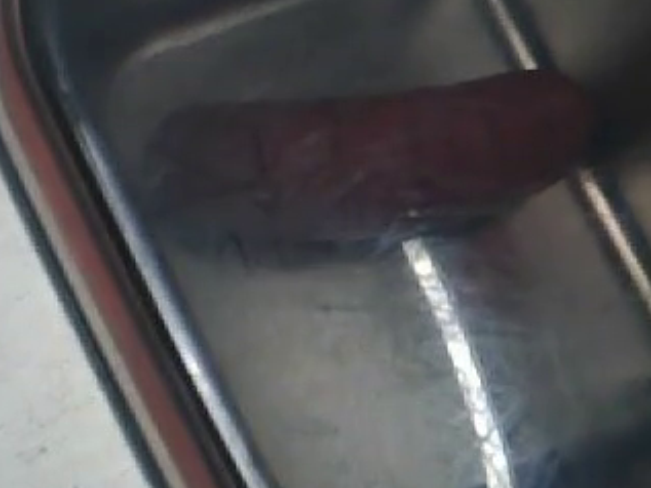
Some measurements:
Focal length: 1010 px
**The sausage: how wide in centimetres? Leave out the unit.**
2.7

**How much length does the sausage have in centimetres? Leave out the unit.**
9.5

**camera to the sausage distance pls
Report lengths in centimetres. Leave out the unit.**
19.9

